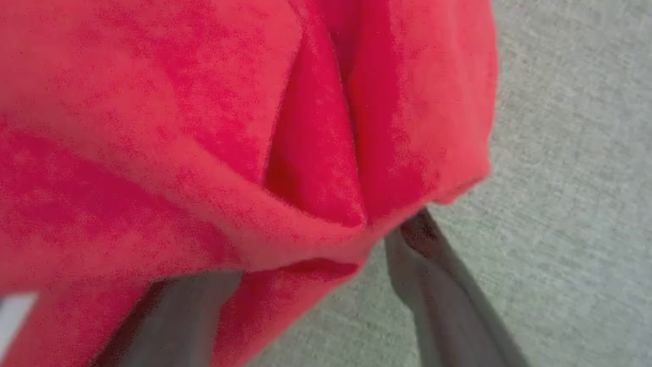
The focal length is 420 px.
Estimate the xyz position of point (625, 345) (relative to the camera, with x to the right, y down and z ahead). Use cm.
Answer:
(7.6, 4.1, 11.3)

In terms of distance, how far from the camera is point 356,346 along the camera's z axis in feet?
0.342

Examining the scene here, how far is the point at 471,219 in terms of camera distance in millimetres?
106

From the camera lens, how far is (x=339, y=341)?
0.104 metres

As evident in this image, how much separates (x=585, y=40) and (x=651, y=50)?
2.0 cm

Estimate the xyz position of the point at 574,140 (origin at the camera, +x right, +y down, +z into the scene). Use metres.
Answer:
(0.064, -0.011, 0.109)

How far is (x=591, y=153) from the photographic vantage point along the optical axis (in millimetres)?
110

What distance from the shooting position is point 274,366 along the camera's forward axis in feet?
0.334

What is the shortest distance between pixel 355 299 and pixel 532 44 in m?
0.079

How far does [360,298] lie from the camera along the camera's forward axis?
0.340 feet

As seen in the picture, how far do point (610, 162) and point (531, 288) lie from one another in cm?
3.8

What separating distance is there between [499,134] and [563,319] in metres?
0.049

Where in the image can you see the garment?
(95, 45)

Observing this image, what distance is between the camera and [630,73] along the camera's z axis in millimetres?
111

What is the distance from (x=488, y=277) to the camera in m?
0.108
